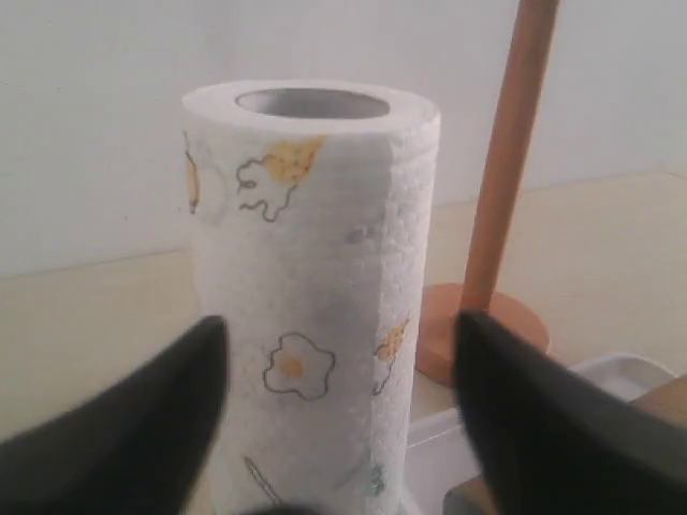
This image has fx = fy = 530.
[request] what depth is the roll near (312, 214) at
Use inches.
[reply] 5.6 in
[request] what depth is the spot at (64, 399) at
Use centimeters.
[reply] 37.3 cm
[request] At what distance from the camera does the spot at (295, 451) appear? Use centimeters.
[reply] 17.3 cm
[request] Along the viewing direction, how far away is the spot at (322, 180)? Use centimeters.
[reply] 13.9 cm
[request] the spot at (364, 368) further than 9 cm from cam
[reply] yes
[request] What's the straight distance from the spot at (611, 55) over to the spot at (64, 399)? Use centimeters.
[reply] 75.3 cm
